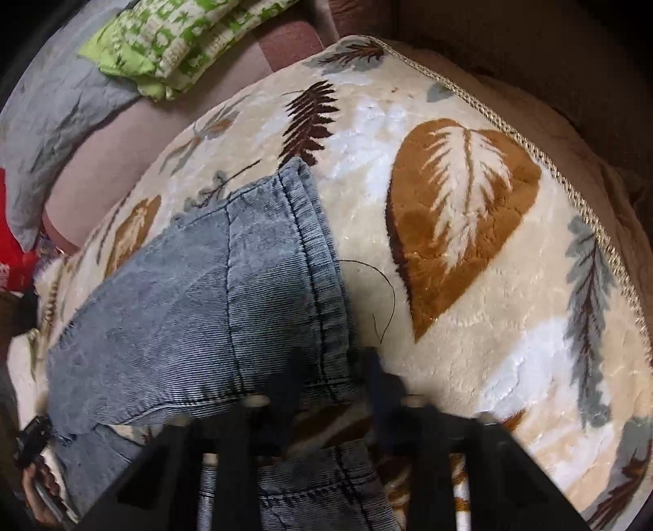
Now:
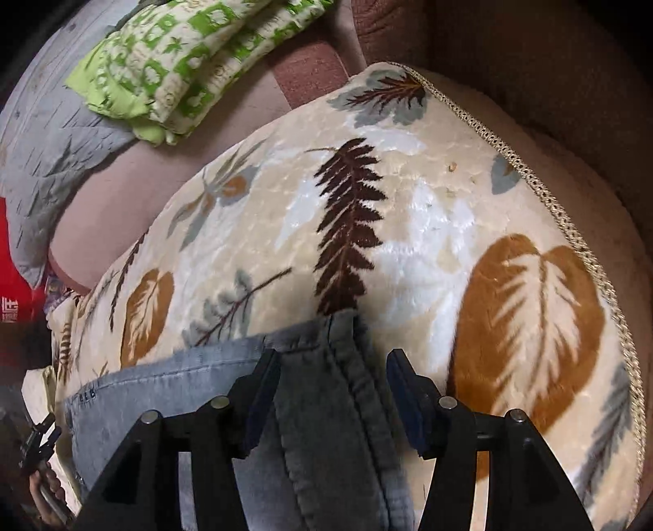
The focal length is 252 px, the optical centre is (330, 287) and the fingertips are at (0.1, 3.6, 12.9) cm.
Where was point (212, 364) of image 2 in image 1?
[187, 224]
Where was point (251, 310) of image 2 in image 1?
[224, 192]
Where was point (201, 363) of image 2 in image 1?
[178, 228]
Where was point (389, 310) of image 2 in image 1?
[334, 169]
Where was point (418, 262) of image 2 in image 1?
[359, 138]
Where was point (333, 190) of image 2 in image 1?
[298, 112]
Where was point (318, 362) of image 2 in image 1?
[268, 189]
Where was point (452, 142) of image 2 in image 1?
[398, 78]
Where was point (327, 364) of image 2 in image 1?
[275, 190]
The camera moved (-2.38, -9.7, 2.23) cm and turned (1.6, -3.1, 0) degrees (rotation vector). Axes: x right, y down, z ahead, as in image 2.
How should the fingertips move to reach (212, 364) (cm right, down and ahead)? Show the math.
In image 1: (187, 224)
Lens distortion: too large to triangulate
Depth by eye ~ 16.5 cm
Right of the camera ~ -8.8 cm
Down from the camera ~ 5.6 cm
From the fingertips = (right, down, depth) - fingertips = (-8.8, 5.6, 16.5) - (0.1, 3.6, 12.9) = (-8.9, 2.0, 3.6) cm
Would closing now pinch that exact spot? no
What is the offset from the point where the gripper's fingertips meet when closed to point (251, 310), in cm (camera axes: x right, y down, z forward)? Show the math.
In image 1: (224, 192)
Lens distortion: too large to triangulate
Depth by eye ~ 18.6 cm
Right of the camera ~ -6.1 cm
Down from the camera ~ 1.7 cm
From the fingertips = (right, down, depth) - fingertips = (-6.1, 1.7, 18.6) - (0.1, 3.6, 12.9) = (-6.2, -1.9, 5.7) cm
Would closing now pinch that exact spot? no
